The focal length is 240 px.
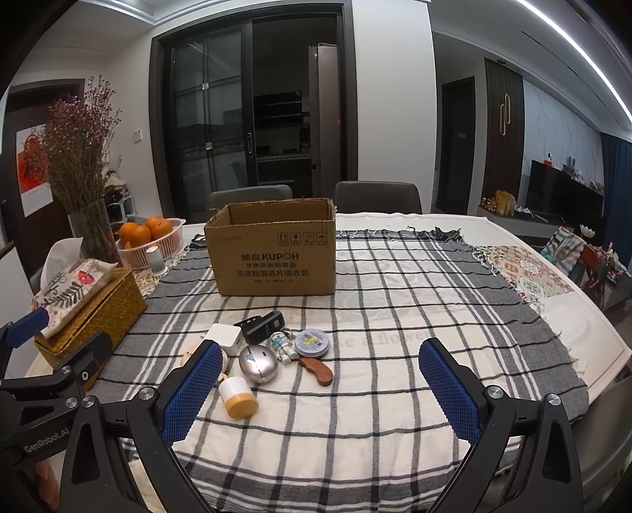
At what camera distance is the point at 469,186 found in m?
2.699

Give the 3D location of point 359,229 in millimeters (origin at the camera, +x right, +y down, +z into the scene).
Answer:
(124, -134, 750)

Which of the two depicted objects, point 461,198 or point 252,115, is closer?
point 252,115

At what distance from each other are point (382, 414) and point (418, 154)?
172.1 cm

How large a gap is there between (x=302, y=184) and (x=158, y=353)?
3.416 metres

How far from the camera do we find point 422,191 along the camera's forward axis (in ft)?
5.380

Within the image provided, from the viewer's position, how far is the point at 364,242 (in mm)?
665

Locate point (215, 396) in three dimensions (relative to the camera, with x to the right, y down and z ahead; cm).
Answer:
(-13.8, 16.6, 27.0)

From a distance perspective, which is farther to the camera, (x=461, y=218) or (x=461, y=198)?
(x=461, y=198)

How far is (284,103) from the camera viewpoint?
2976 millimetres

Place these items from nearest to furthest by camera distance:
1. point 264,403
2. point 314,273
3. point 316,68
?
point 264,403 < point 314,273 < point 316,68

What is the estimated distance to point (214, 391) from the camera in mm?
277

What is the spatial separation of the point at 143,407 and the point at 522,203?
3.635 meters

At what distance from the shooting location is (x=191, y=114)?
4.514 feet

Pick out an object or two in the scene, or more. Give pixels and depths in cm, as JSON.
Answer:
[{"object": "round tin", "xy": [312, 341], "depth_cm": 33.7}, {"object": "silver mouse", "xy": [258, 364], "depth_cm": 29.1}, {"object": "open cardboard box", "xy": [273, 249], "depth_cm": 40.3}]

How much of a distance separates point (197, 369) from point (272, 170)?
363.5 cm

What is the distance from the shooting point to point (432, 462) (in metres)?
0.183

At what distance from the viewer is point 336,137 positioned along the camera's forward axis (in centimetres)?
164.7
